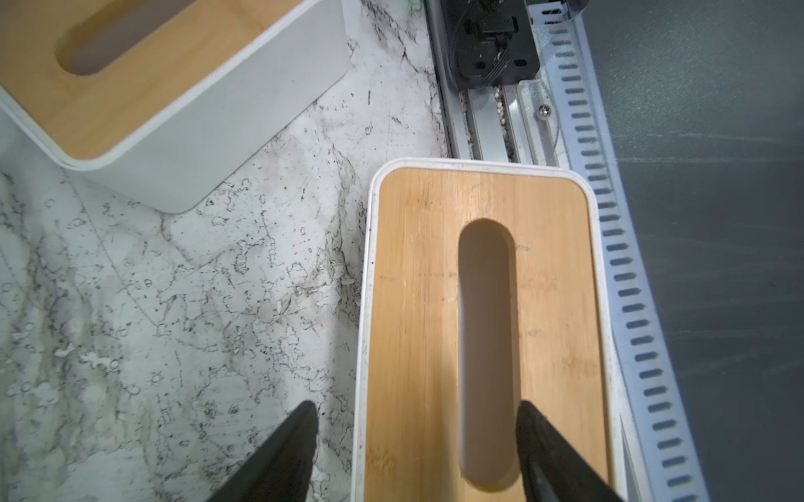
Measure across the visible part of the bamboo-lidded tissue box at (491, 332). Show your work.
True span ~ 12.4 cm
Opposite edges: (360, 328), (611, 336)
Apparent span = sqrt((611 - 360)**2 + (336 - 328)**2) = 251 px
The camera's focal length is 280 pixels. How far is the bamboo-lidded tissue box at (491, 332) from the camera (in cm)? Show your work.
Depth = focal length * true span / apparent span = 280 * 12.4 / 251 = 13.8 cm
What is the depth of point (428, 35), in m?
0.23
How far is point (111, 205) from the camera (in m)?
0.18
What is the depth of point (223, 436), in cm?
16.6
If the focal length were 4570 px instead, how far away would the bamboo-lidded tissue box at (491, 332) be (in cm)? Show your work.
Depth = focal length * true span / apparent span = 4570 * 12.4 / 251 = 225.8 cm
